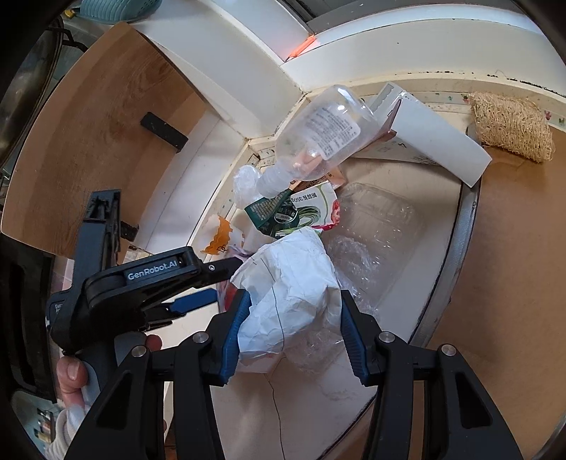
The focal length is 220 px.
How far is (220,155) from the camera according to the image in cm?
35.9

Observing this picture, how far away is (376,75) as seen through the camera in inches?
8.48

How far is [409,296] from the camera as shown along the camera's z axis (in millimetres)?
139

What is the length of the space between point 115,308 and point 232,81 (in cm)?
31.2

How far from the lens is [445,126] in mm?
104

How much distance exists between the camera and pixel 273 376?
7.17 inches

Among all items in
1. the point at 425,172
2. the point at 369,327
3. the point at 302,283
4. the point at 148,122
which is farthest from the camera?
the point at 148,122

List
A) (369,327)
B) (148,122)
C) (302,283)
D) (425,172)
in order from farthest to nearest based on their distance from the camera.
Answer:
(148,122) > (425,172) > (302,283) > (369,327)

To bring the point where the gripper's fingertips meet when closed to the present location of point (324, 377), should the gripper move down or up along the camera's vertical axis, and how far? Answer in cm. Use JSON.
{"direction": "down", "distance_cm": 7.7}

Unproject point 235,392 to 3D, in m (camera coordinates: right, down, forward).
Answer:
(-0.066, 0.177, 0.201)

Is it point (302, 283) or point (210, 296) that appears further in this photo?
point (210, 296)

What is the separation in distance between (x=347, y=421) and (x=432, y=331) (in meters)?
0.096

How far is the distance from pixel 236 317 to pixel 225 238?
0.697 ft

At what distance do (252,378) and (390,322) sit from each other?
155 mm

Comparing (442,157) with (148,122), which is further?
(148,122)

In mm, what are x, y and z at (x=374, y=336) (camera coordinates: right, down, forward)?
(33, 39, 78)

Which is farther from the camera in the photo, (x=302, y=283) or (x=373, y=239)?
(x=373, y=239)

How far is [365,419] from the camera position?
115mm

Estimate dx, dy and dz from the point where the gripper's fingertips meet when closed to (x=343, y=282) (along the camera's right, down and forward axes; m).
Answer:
(0.043, 0.000, 0.051)

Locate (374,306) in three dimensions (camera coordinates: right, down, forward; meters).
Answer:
(0.063, 0.051, 0.154)

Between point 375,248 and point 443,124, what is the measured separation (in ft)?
0.372

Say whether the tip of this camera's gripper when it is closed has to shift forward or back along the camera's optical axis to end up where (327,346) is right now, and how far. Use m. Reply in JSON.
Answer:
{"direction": "forward", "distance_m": 0.035}

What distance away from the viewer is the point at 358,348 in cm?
7.5

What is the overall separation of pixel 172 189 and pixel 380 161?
0.314m

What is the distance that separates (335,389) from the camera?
0.143 meters

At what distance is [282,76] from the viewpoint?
0.939 ft

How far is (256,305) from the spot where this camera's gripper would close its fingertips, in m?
0.030
